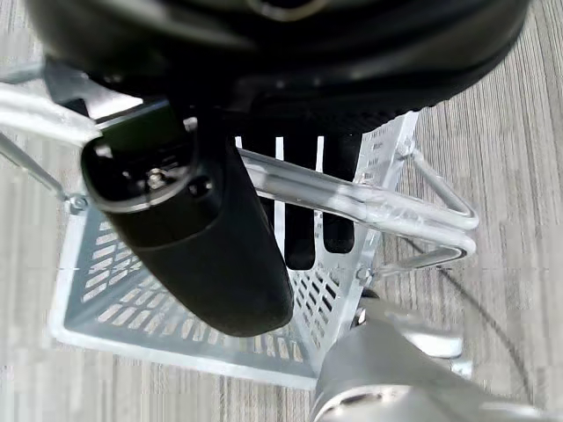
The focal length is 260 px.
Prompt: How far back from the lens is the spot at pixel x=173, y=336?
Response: It's about 26.6 centimetres away.

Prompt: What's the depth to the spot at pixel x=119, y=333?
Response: Somewhere near 25.3 centimetres.

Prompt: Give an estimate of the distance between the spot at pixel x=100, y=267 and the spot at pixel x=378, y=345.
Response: approx 24.8 centimetres

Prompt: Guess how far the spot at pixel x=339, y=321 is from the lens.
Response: Looks like 22.0 centimetres.

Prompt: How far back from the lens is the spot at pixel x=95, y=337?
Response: 23.7 centimetres or so.

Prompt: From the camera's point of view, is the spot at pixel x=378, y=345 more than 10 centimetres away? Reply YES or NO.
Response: YES

